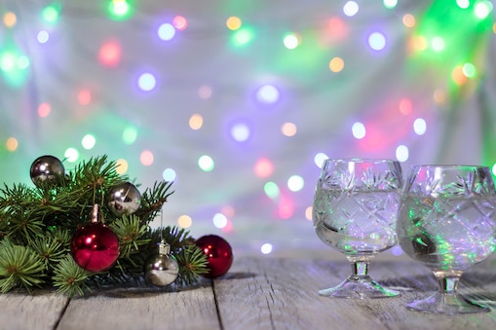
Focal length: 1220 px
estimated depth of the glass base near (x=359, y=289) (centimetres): 104
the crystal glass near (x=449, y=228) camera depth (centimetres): 94
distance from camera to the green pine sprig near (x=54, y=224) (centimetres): 107
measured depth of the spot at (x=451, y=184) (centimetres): 95
